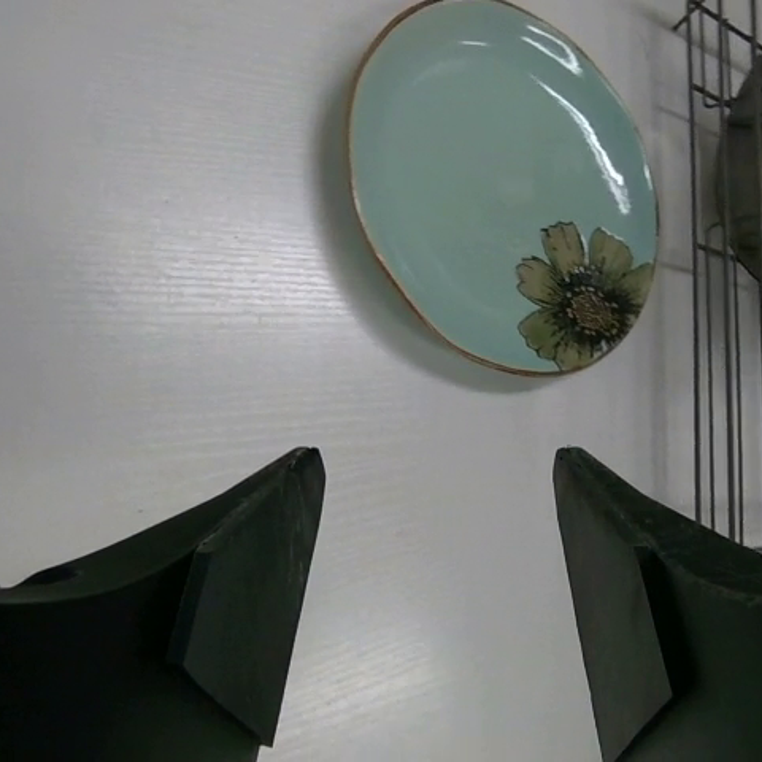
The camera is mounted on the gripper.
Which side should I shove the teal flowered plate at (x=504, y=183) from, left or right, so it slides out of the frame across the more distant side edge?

right

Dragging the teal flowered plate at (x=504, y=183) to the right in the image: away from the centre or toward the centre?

away from the centre

